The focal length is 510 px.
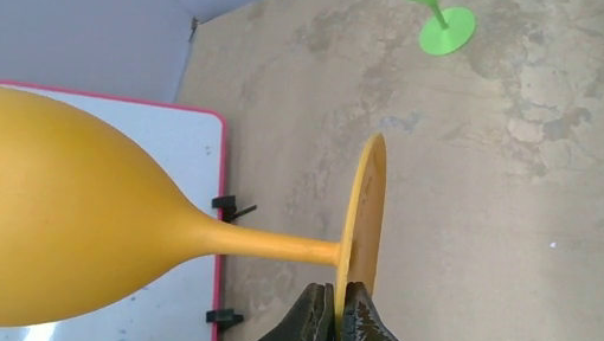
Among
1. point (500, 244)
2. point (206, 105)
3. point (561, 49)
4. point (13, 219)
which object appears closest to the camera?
point (13, 219)

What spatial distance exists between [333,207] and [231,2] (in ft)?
1.87

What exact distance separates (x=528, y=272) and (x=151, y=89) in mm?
720

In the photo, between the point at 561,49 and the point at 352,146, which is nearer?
the point at 561,49

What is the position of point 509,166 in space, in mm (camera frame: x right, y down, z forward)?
(210, -5, 494)

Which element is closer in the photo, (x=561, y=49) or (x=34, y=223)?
(x=34, y=223)

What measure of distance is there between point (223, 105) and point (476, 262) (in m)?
0.51

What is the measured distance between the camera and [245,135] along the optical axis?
768 millimetres

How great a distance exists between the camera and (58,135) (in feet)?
0.51

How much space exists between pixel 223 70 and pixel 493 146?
52.0cm

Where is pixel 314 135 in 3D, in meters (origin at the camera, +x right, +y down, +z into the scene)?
(0.019, -0.045, 0.684)

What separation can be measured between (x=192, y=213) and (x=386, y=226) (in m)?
0.41

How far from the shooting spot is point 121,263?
154 millimetres

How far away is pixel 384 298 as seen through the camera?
1.656ft

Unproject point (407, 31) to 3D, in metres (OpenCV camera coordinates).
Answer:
(0.142, -0.184, 0.678)

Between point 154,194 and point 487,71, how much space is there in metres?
0.50

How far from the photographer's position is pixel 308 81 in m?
0.75

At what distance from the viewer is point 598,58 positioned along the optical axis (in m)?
0.49

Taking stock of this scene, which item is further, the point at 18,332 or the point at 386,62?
the point at 386,62

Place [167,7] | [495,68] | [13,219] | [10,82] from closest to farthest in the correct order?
[13,219] < [495,68] < [10,82] < [167,7]

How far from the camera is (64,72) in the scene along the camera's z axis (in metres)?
0.81

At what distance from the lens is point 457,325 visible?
447mm

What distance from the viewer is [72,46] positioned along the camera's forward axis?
825 millimetres
